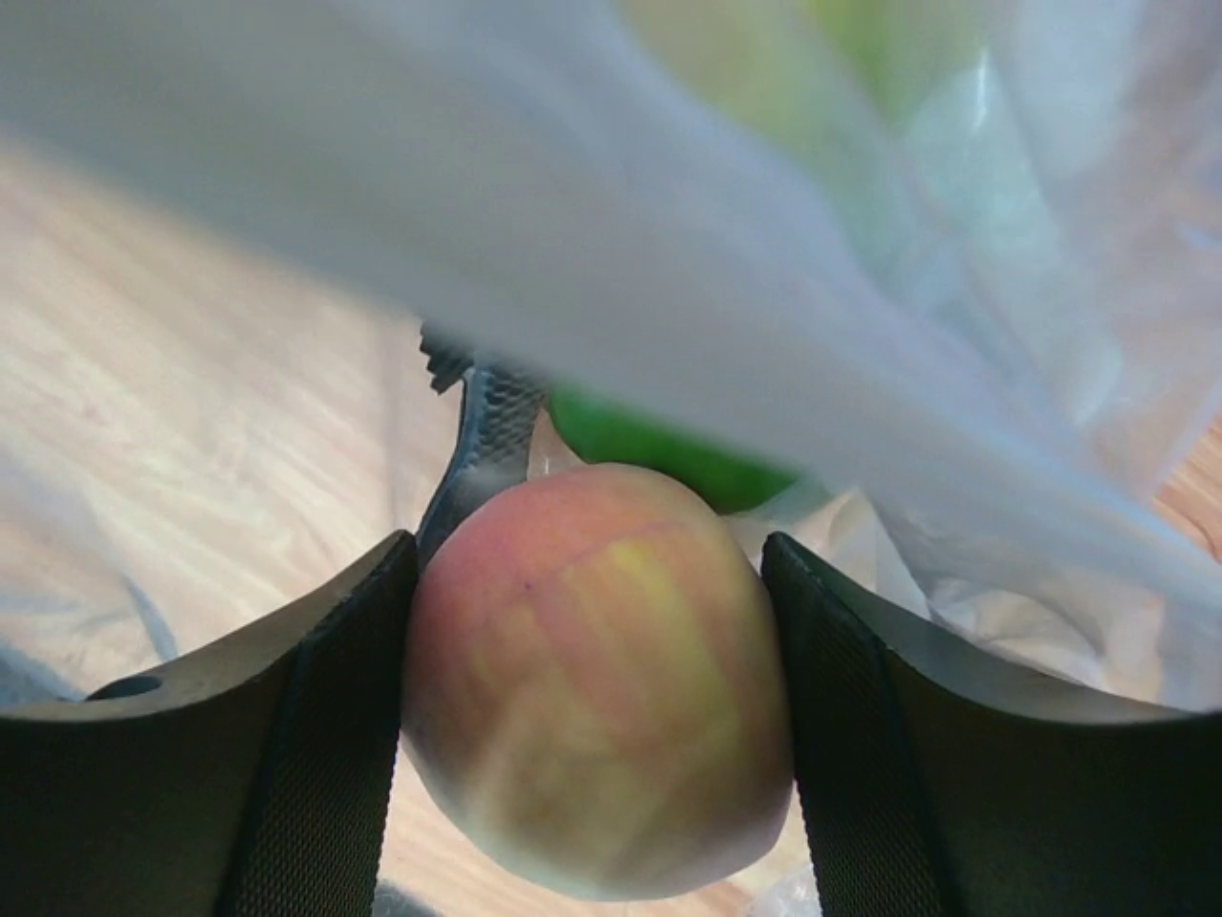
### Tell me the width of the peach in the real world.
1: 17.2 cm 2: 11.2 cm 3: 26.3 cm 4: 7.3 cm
4: 7.3 cm

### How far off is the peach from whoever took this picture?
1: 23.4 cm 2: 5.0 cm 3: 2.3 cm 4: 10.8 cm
4: 10.8 cm

